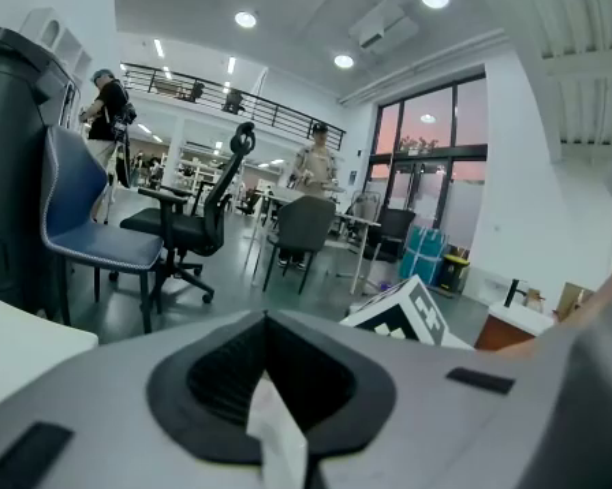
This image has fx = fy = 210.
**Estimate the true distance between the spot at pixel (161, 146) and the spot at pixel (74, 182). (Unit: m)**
Around 5.589 metres.

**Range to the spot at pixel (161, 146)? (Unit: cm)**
Around 433.5 centimetres.

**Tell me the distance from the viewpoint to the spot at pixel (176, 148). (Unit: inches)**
Around 151.9 inches.

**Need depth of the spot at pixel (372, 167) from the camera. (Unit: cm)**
Around 553.9 centimetres.

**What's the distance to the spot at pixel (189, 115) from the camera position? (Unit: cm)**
Around 377.7 centimetres.

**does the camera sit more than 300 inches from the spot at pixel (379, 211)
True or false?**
False.

